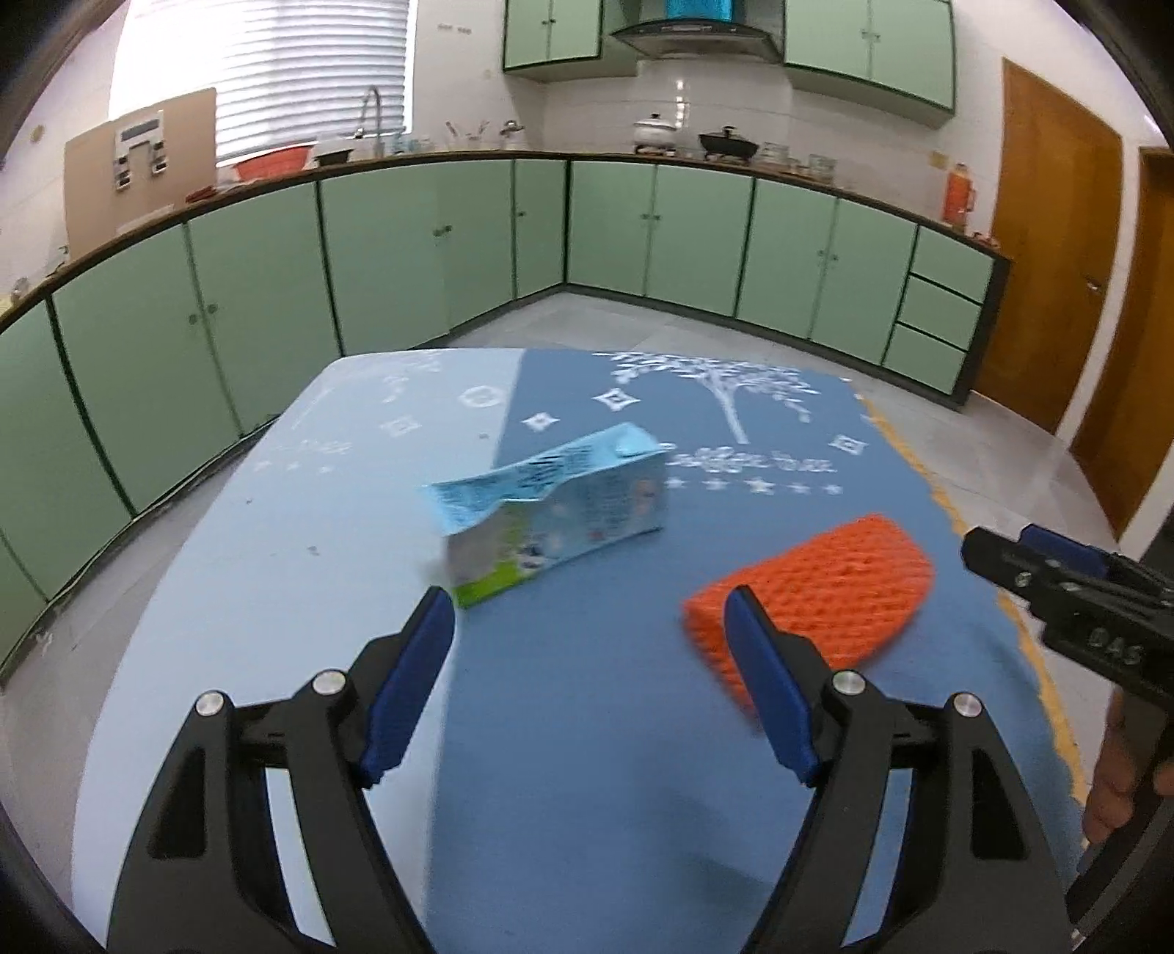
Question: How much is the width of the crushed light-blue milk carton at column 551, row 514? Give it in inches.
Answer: 2.1

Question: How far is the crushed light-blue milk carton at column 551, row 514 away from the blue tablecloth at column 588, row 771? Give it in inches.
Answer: 4.3

